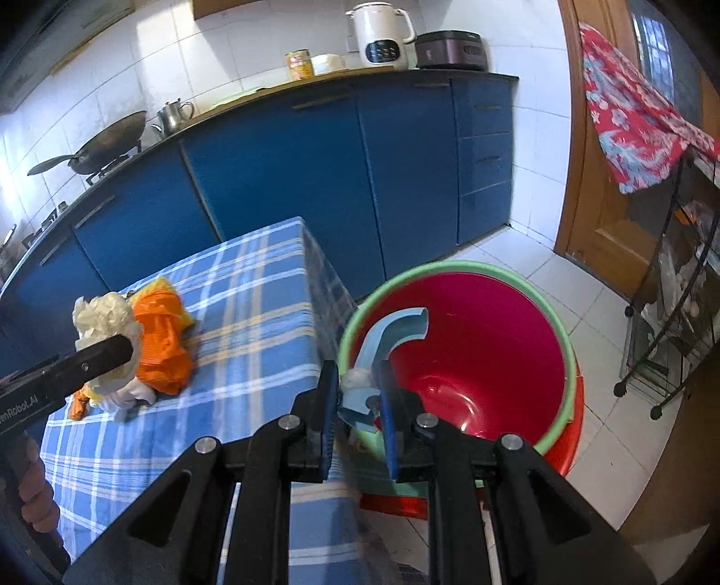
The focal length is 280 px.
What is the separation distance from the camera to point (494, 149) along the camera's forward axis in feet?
3.090

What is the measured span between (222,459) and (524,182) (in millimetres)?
1408

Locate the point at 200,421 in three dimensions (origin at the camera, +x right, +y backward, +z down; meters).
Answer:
(-0.146, -0.206, 0.115)

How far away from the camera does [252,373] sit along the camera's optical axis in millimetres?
240

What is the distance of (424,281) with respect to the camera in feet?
1.076

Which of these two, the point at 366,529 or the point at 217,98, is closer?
the point at 366,529

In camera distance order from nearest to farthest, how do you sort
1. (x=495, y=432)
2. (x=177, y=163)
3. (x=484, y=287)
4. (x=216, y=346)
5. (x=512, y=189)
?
(x=216, y=346)
(x=484, y=287)
(x=495, y=432)
(x=177, y=163)
(x=512, y=189)

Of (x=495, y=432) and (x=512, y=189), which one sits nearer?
(x=495, y=432)

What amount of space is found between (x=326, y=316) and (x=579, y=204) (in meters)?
1.149

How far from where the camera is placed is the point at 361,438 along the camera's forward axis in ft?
0.649

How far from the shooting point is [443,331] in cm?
37.7

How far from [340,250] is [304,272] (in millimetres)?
552

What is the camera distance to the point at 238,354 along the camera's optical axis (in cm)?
26.0

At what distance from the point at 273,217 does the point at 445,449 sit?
74.1 centimetres

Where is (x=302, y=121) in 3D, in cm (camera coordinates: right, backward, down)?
(-14.2, -59.3, -45.1)

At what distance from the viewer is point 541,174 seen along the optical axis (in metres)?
0.940

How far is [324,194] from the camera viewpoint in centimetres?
74.4
